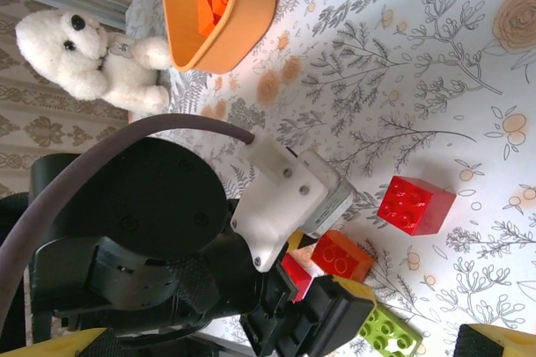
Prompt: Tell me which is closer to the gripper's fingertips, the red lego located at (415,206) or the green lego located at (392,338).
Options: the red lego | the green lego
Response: the red lego

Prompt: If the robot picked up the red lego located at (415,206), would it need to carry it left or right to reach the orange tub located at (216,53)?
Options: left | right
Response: left

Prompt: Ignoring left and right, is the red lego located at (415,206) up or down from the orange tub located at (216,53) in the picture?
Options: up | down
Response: down

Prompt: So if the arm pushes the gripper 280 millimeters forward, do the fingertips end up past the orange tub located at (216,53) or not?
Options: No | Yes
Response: No

